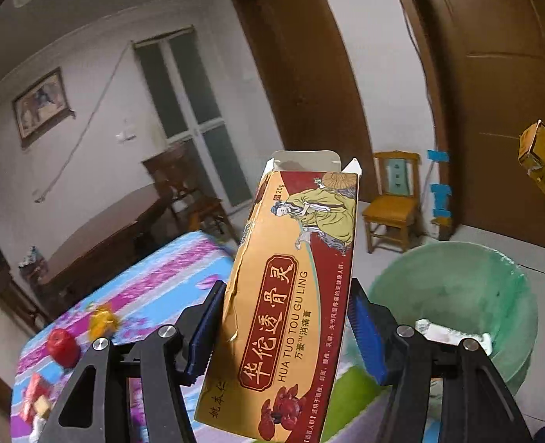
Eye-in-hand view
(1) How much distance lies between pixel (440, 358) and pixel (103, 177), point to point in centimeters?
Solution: About 230.2 centimetres.
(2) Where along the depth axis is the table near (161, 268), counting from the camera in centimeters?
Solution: About 49.0 centimetres.
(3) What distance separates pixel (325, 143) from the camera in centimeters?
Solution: About 179.3 centimetres.
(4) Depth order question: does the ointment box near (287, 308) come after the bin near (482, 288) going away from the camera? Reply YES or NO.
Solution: NO.
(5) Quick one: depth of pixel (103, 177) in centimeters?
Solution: About 169.6 centimetres.
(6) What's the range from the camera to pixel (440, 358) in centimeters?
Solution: About 5.4 centimetres.
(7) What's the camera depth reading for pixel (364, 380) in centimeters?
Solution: About 17.5 centimetres.
